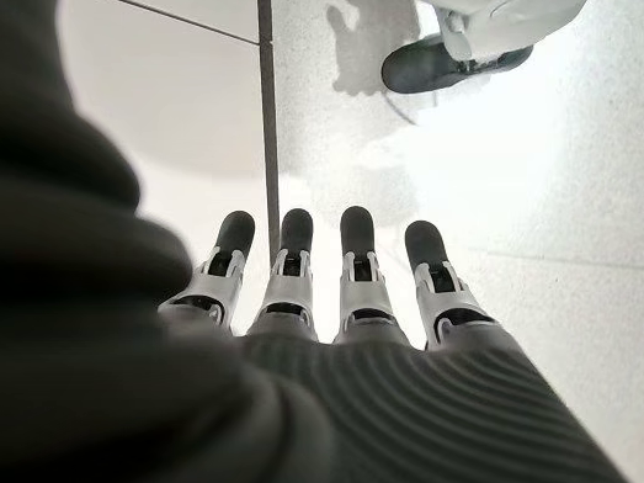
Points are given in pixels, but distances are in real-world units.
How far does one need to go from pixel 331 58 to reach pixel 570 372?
0.584 metres

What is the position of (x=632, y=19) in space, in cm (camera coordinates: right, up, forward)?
(35.7, 25.9, 45.4)

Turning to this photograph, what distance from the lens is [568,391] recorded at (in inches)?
24.91

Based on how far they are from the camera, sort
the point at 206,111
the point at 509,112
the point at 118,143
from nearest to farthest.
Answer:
the point at 118,143 → the point at 206,111 → the point at 509,112

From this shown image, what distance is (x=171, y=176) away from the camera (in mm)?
361

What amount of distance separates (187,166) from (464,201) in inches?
15.67

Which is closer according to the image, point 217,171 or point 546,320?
point 217,171

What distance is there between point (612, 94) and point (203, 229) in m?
0.515

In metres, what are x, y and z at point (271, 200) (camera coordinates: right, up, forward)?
(-0.083, 0.069, 0.623)

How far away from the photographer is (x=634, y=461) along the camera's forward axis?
63.9 centimetres

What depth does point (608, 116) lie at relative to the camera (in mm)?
494

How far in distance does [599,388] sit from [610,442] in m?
0.092

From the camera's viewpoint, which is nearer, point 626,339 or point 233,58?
point 233,58

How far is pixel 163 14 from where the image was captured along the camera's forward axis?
0.326 m

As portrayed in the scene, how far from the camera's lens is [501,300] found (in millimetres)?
615

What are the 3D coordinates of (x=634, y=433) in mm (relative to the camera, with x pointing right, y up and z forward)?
(451, -273, 625)

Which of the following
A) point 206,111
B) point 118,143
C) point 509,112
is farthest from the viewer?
point 509,112

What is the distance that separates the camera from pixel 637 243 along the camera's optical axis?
1.753 feet

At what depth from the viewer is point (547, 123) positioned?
515mm

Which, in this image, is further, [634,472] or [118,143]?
[634,472]

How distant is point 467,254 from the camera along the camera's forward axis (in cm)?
60.6

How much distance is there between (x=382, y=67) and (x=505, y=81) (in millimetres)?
162

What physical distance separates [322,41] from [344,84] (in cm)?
7.1
